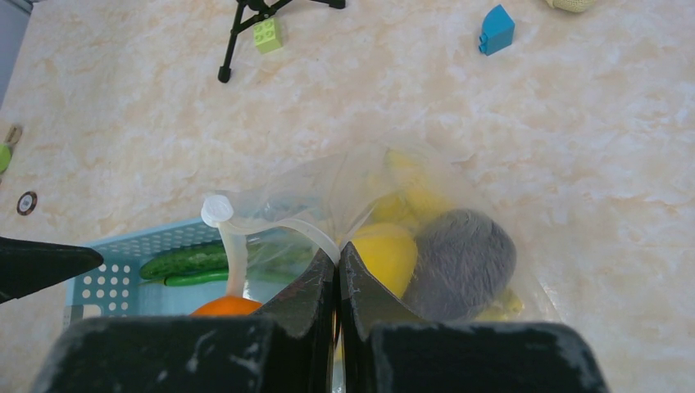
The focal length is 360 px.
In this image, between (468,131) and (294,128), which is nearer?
(468,131)

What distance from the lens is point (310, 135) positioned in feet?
1.431

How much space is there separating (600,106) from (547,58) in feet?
0.246

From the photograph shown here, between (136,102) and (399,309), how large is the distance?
602 millimetres

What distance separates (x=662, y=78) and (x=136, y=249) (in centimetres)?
58.5

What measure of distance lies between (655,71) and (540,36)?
11.2 cm

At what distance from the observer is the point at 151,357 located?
0.102 ft

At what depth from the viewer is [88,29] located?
0.635 meters

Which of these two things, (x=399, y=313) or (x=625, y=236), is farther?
(x=625, y=236)

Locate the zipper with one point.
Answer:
[270, 223]

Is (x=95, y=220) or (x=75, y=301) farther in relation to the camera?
(x=95, y=220)

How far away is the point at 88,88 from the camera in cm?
59.1

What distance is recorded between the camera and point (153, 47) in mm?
568

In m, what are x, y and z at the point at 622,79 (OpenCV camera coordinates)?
(0.272, -0.119, 0.347)

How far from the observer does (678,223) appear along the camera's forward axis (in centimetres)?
30.3

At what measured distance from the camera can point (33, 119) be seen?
613 millimetres

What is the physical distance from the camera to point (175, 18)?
0.570 meters

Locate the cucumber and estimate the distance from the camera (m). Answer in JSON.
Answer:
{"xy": [185, 259], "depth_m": 0.403}

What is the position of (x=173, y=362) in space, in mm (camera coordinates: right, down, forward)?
(-15, 14, 31)
